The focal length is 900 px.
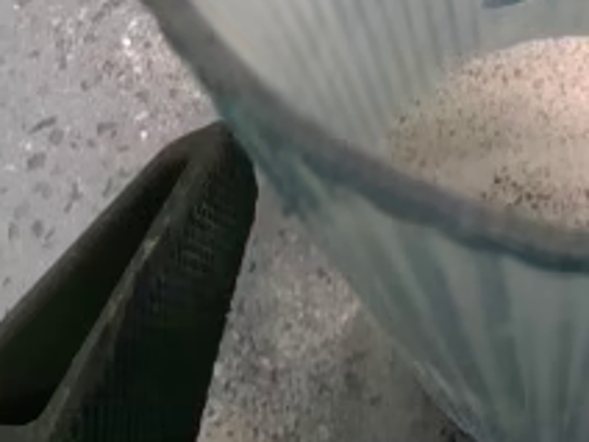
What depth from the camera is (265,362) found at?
0.160 meters

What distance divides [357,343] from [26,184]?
0.073 meters

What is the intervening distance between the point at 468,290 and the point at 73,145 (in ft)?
0.477

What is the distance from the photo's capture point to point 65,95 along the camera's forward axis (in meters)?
0.194

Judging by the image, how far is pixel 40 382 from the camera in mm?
88

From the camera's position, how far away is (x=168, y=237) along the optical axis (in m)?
0.100

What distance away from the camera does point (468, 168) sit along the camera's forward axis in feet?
0.529

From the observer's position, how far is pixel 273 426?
6.08 inches

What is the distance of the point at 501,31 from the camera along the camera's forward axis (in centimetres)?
16.2

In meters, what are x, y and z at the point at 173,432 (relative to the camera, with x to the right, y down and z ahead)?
(-0.012, 0.022, 0.102)

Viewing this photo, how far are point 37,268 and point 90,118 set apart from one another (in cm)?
3.2

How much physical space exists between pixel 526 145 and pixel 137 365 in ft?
0.302

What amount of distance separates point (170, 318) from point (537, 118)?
0.089 metres

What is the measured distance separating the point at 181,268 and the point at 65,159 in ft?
0.298

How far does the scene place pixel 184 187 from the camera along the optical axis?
107mm

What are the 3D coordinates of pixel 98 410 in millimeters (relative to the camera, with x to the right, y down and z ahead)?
(-16, 17, 86)

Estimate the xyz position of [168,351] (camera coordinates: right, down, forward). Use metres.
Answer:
(-0.012, 0.014, 0.100)

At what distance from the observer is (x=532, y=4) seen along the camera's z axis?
156mm
